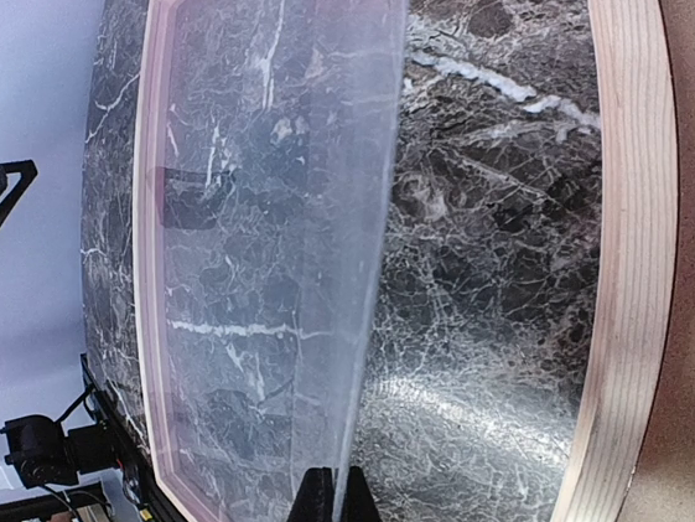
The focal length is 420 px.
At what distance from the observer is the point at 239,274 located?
22.8cm

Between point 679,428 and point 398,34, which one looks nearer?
point 679,428

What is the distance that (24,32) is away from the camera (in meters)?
0.45

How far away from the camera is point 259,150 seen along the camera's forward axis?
21.0cm

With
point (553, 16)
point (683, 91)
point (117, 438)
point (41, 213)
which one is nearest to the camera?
point (683, 91)

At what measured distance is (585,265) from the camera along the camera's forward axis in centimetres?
10.8

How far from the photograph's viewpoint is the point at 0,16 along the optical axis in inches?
16.19

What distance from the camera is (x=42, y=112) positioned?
0.50m

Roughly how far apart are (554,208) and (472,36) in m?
0.06

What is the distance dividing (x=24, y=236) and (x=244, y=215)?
525 mm

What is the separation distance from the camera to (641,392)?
94mm

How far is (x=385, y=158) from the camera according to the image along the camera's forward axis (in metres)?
0.15

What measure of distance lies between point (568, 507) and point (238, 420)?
19.3 centimetres

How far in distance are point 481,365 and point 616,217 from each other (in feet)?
0.21

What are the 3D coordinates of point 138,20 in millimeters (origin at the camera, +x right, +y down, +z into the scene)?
(-217, -255, 360)

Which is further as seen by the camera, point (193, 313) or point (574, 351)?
point (193, 313)

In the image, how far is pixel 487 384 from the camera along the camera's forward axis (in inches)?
5.14

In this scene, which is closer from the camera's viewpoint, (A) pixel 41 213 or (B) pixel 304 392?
(B) pixel 304 392

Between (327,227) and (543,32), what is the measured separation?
11.2cm

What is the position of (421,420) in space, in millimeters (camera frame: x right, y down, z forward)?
(28, 59, 149)

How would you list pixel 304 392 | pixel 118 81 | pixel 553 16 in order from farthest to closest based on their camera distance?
pixel 118 81 → pixel 304 392 → pixel 553 16

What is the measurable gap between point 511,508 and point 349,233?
121 millimetres

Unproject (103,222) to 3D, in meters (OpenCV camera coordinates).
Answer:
(-0.284, -0.046, 0.438)
